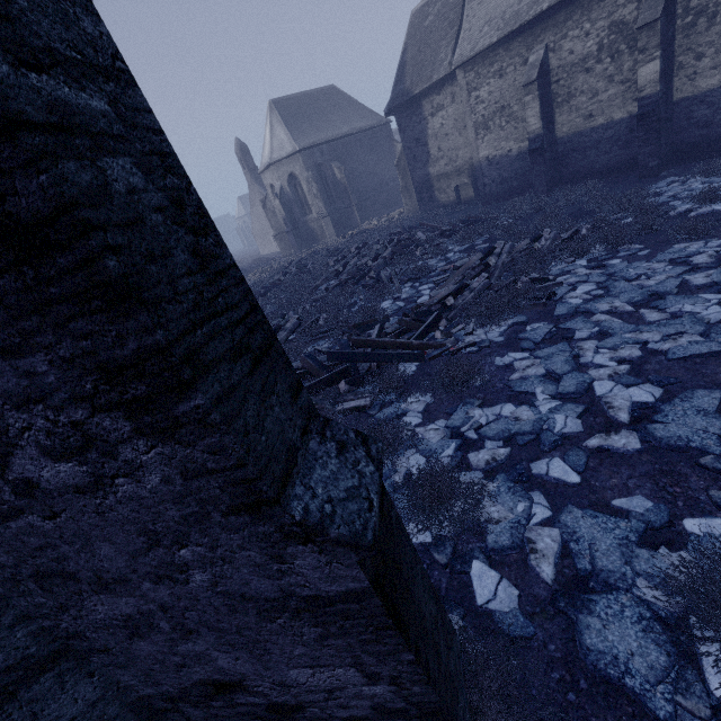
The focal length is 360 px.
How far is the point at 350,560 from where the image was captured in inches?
55.9

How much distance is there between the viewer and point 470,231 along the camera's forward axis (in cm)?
1391

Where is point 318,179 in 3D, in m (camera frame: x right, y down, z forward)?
(-3.61, -15.45, 30.81)

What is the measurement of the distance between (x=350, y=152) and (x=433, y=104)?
1229cm

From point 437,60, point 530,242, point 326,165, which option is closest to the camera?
point 530,242

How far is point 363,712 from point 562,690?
144 centimetres

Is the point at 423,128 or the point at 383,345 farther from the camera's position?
the point at 423,128

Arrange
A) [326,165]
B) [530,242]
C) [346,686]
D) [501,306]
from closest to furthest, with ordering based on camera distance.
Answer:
1. [346,686]
2. [501,306]
3. [530,242]
4. [326,165]

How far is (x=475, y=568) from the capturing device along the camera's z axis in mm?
3262

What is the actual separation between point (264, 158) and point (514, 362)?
108 ft

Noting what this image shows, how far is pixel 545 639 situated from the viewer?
8.87ft

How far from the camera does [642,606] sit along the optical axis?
8.55ft

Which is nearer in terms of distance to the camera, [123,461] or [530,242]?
[123,461]

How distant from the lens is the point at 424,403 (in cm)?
574

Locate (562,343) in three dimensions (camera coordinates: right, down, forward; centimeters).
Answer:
(333, -29, 593)

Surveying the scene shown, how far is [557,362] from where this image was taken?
18.0 ft

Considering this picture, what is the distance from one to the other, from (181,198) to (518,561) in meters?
3.72

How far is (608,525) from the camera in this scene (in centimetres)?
318

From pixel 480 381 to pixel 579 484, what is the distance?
2.15 metres

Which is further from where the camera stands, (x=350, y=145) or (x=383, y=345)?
(x=350, y=145)

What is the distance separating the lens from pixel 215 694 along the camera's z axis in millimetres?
2031

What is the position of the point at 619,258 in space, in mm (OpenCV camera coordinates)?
(5889, -2322, 8211)

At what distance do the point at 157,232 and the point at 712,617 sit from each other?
3767 mm
